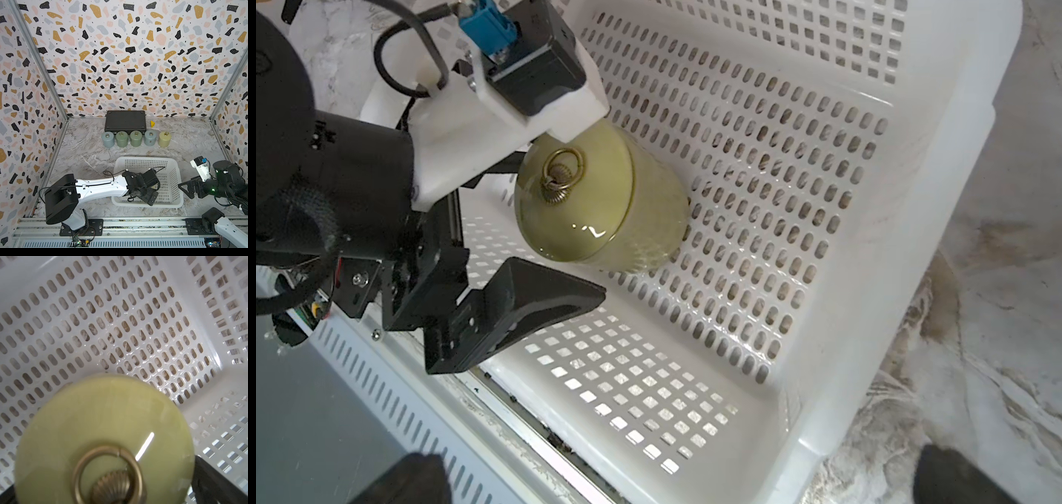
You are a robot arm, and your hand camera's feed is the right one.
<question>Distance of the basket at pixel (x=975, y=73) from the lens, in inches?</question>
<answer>The basket at pixel (x=975, y=73) sits about 7.3 inches away.</answer>
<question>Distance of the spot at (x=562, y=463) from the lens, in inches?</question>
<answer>The spot at (x=562, y=463) sits about 14.7 inches away.</answer>
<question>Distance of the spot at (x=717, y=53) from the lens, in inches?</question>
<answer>The spot at (x=717, y=53) sits about 13.6 inches away.</answer>
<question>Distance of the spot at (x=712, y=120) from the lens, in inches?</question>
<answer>The spot at (x=712, y=120) sits about 13.6 inches away.</answer>
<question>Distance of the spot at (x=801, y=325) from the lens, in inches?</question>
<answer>The spot at (x=801, y=325) sits about 11.8 inches away.</answer>
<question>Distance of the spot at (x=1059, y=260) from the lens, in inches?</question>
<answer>The spot at (x=1059, y=260) sits about 9.9 inches away.</answer>
